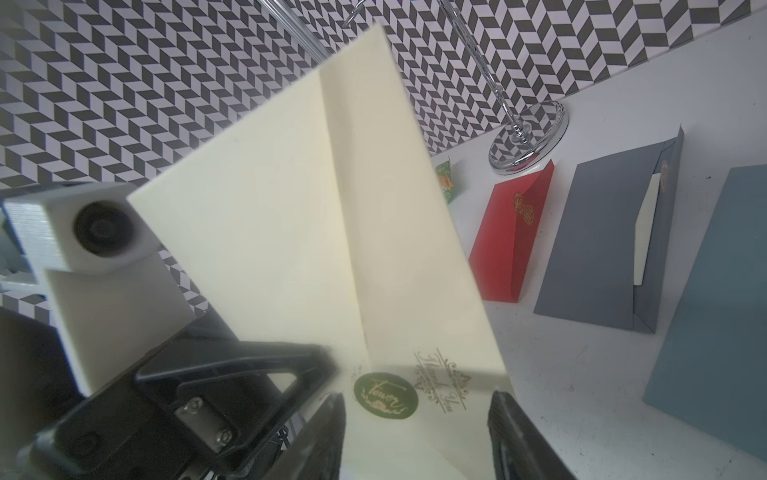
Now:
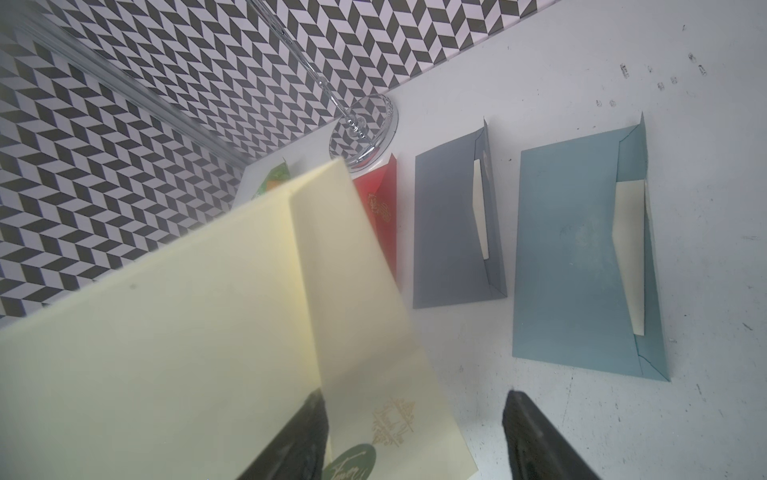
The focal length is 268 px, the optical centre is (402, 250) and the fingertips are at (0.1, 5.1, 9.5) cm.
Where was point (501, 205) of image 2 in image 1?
[678, 228]
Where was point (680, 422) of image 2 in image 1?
out of view
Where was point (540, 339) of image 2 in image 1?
[687, 396]
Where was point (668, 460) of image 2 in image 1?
out of view
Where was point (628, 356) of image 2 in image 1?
out of view
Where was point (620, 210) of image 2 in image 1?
out of view
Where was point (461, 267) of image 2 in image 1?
[601, 287]
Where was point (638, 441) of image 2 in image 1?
out of view
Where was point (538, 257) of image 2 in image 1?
[712, 299]
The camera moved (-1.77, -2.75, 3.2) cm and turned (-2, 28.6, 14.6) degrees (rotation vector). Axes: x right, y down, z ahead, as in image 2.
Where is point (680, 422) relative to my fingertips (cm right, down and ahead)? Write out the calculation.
In image 1: out of view, so can't triangulate
Estimated depth ≈ 18.3 cm
Right of the camera ≈ 19.1 cm
Down from the camera ≈ 11.0 cm
From the fingertips = (right, down, depth) − fingertips = (19.1, 11.0, 18.3) − (0.1, 5.1, 9.5) = (19.0, 5.9, 8.8) cm
Would closing now pinch that exact spot? no
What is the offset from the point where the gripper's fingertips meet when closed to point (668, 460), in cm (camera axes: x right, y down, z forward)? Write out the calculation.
In image 1: out of view, so can't triangulate
Estimated depth ≈ 18.0 cm
Right of the camera ≈ 18.0 cm
Down from the camera ≈ 13.3 cm
From the fingertips = (right, down, depth) − fingertips = (18.0, 13.3, 18.0) − (0.1, 5.1, 9.5) = (17.9, 8.2, 8.5) cm
Would closing now pinch that exact spot? no
